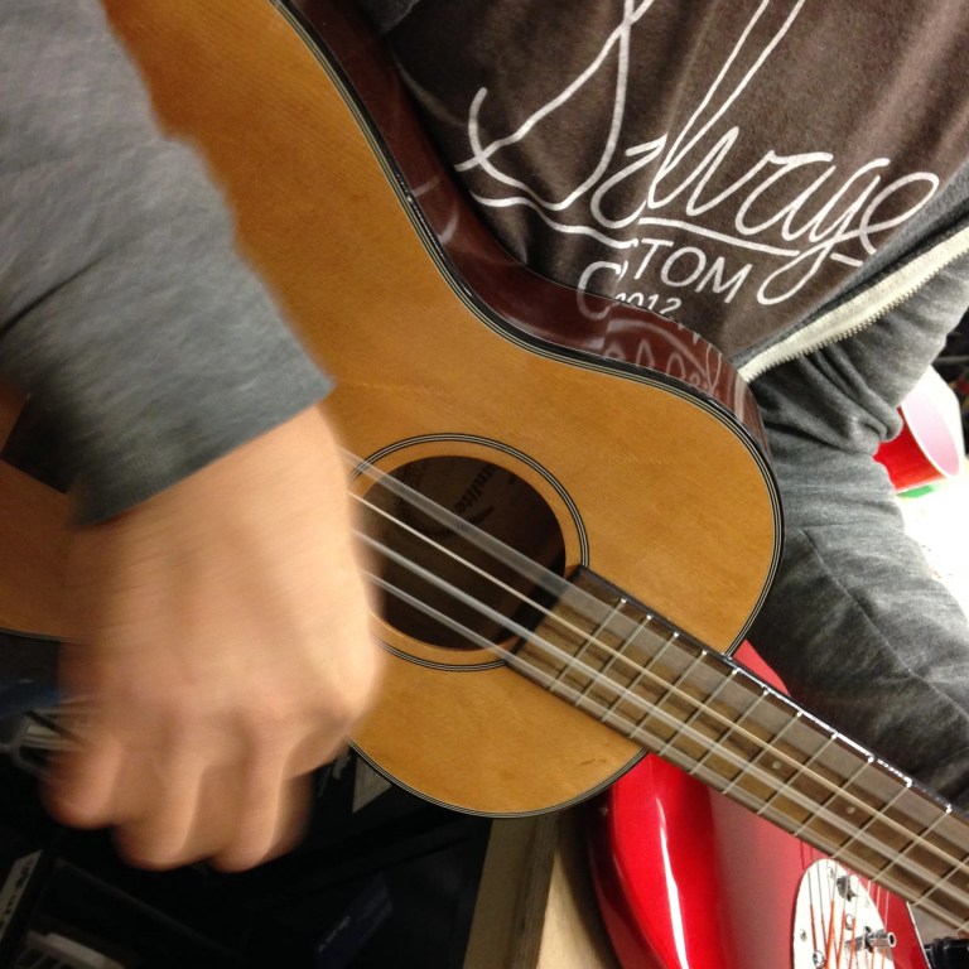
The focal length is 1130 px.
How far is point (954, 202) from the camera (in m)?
0.481
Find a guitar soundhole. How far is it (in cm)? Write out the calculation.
Location: (459, 553)
Edges: (414, 462), (507, 639)
Apparent size = √((507 - 414)² + (639 - 462)²) = 200 px
Physical size ≈ 8.1 cm
Distance from the camera = focal length · physical size / apparent size = 1130 · 8.1 / 200 = 45.8 cm
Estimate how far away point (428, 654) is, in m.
0.458
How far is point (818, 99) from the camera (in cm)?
41.3
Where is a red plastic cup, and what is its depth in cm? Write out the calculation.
Location: (925, 437)
Edges: (910, 490), (940, 376)
Apparent size = √((940 - 910)² + (490 - 376)²) = 118 px
Physical size ≈ 7.6 cm
Distance from the camera = focal length · physical size / apparent size = 1130 · 7.6 / 118 = 72.8 cm
